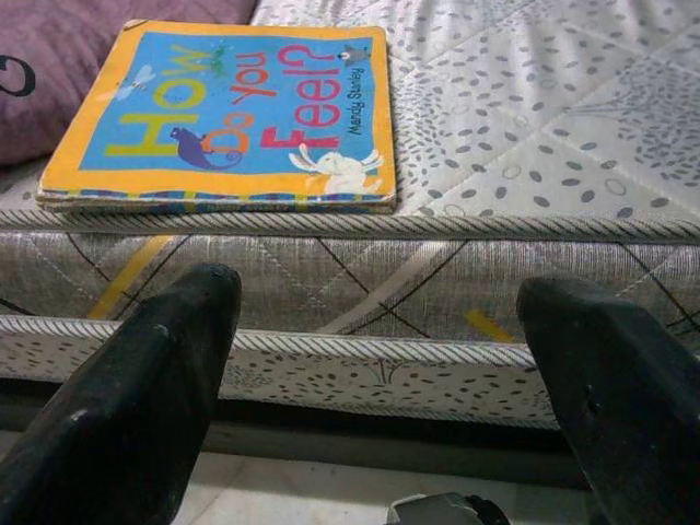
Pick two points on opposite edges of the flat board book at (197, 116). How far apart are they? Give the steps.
Physical size ≈ 18.7 cm
Opposite edges: (74, 116), (391, 116)
Size in the image = 391 − 74 = 317 px
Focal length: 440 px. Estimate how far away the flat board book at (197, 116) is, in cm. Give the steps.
Distance from the camera = focal length × physical size ÷ size in the image = 440 × 18.7 ÷ 317 = 26.0 cm
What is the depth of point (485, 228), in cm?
21.5
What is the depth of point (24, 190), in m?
0.268
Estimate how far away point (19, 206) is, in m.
0.261
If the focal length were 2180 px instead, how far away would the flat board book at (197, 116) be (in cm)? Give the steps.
Distance from the camera = focal length × physical size ÷ size in the image = 2180 × 18.7 ÷ 317 = 128.6 cm
